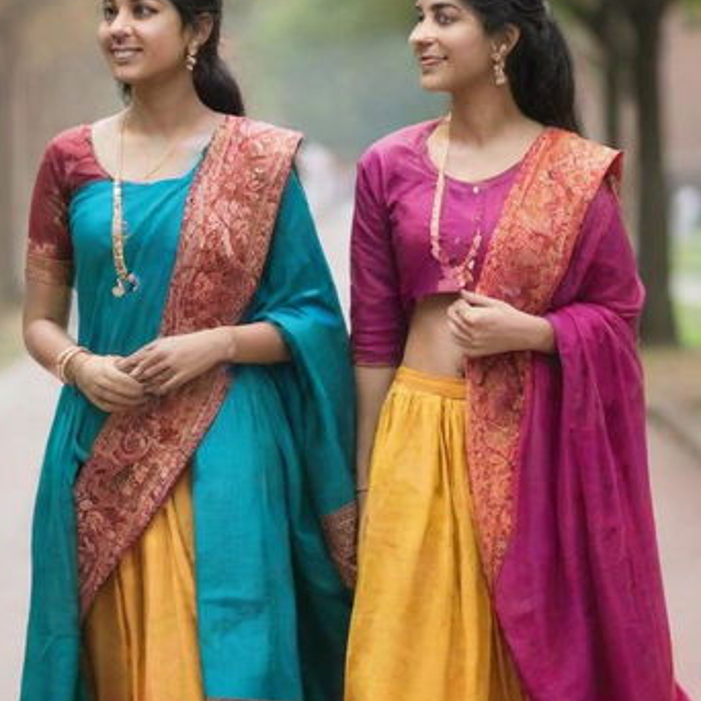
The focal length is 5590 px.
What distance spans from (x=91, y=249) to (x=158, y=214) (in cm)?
20

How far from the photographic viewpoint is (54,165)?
10726 mm

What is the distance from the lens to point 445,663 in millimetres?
10183

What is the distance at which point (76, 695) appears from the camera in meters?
10.5

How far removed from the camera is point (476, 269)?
33.9 ft

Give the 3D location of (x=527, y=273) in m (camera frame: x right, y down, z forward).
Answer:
(0.33, -0.14, 10.35)

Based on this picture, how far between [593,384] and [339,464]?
52 centimetres

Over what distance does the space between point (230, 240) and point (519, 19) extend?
69 centimetres

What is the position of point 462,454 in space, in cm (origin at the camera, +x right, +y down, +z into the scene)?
(21, 19, 1033)

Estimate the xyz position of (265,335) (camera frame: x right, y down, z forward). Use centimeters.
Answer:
(-16, -3, 1043)

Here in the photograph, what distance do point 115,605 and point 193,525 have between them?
24 cm

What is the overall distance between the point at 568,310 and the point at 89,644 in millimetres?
1115

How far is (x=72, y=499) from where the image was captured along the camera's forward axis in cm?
1056

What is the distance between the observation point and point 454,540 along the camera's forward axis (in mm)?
10296

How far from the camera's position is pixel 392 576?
10.2 m

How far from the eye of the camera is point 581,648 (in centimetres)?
1031

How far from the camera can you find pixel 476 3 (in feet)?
33.6

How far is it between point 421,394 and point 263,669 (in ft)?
2.02
